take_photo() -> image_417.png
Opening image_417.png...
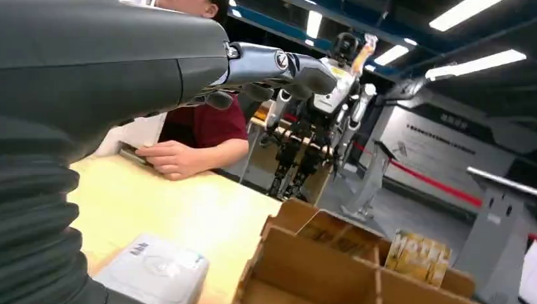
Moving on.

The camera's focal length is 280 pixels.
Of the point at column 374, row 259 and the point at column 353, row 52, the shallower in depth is the point at column 374, row 259.
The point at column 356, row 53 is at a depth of 229.7 cm.
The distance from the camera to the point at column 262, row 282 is 23.7 cm.
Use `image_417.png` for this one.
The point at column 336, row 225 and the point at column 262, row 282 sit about 8.6 cm from each other.
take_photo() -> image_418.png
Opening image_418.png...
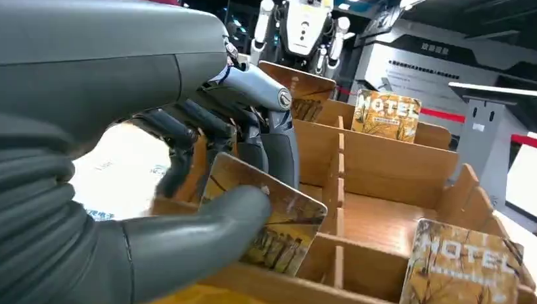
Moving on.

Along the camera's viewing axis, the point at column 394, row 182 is 22.8 cm out.
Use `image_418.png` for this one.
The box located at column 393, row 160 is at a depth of 22.0 cm.
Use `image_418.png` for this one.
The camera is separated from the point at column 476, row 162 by 126.9 cm.
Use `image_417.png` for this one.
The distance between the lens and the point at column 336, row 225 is 20.4 cm.
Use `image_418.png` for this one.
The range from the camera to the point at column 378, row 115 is 22.5 cm.
